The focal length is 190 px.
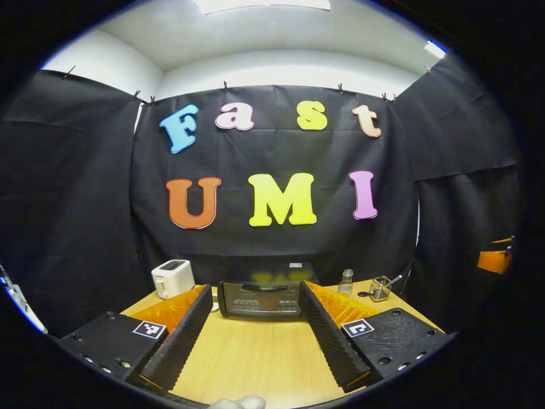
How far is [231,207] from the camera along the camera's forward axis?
2.924 ft

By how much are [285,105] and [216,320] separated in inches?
49.77

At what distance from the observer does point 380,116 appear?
0.929 metres

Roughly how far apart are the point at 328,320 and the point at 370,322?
26 millimetres

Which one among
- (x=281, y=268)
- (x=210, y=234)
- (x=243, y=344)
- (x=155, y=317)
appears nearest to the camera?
(x=155, y=317)

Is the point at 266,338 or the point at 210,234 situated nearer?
the point at 266,338

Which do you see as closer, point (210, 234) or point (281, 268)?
point (281, 268)

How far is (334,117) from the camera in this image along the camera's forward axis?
0.940 meters

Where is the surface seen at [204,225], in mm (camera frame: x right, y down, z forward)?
(-344, 122, 861)

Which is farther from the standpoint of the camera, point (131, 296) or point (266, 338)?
point (131, 296)

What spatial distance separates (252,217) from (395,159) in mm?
964

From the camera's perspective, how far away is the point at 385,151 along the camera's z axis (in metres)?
0.901

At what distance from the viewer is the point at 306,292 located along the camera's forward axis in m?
0.126

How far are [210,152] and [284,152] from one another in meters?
0.402

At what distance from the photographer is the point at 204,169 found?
0.902m

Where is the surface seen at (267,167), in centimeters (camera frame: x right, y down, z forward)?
(-2.3, -22.2, 93.2)

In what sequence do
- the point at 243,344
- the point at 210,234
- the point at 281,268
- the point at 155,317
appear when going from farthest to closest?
the point at 210,234 → the point at 281,268 → the point at 243,344 → the point at 155,317

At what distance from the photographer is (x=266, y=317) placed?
502mm

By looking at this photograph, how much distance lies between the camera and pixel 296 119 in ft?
3.086

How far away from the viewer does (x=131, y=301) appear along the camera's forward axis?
638 mm

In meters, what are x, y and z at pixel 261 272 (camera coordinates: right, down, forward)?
(-0.035, 0.270, 0.590)

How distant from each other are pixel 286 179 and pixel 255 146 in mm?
270

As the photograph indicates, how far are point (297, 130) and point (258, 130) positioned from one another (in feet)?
0.708
